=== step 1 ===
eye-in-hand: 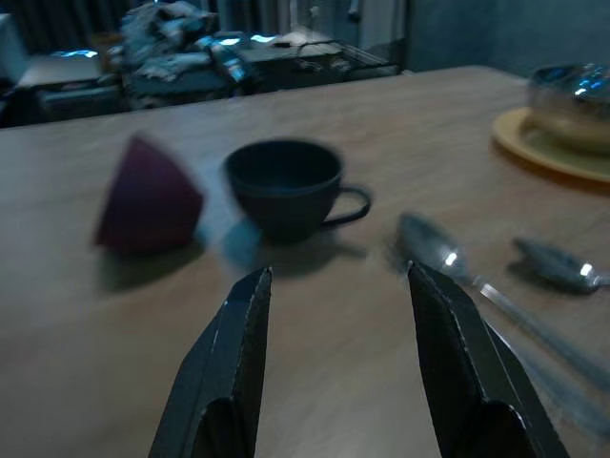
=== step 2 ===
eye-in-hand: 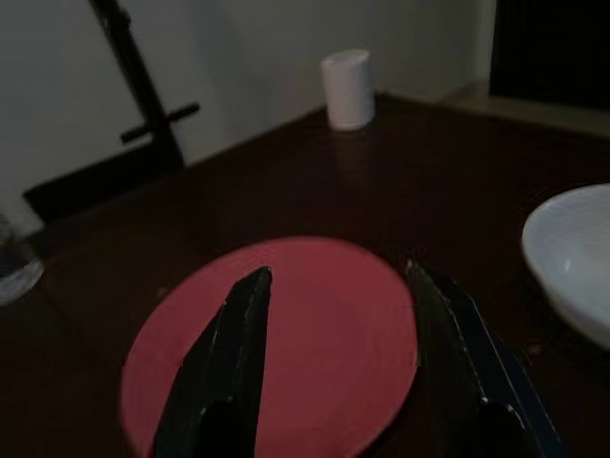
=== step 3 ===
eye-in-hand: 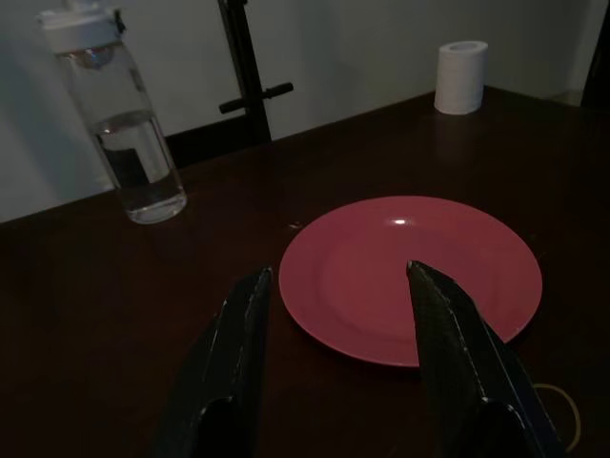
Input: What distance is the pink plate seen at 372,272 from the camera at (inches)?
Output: About 13.5 inches.
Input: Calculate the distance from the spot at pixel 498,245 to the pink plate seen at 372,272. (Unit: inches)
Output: About 4.3 inches.
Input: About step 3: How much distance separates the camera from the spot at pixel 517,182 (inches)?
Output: About 17.1 inches.
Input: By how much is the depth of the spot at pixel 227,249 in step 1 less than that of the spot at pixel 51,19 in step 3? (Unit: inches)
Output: 1.9 inches.
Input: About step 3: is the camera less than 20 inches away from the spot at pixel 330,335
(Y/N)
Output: Y.
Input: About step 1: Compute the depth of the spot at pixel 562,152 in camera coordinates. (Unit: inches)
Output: About 16.9 inches.
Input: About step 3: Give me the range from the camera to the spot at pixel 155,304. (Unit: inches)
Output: About 14.0 inches.
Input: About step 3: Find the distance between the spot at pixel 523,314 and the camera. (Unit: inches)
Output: About 10.6 inches.
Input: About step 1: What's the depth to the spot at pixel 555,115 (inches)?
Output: About 16.6 inches.
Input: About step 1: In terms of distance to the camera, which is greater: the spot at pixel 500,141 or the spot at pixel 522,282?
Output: The spot at pixel 500,141.
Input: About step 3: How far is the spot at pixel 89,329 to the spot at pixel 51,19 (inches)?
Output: About 11.0 inches.
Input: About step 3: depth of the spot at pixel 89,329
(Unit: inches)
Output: About 13.4 inches.
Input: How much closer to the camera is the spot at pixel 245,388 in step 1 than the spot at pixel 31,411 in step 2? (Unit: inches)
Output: 8.6 inches.
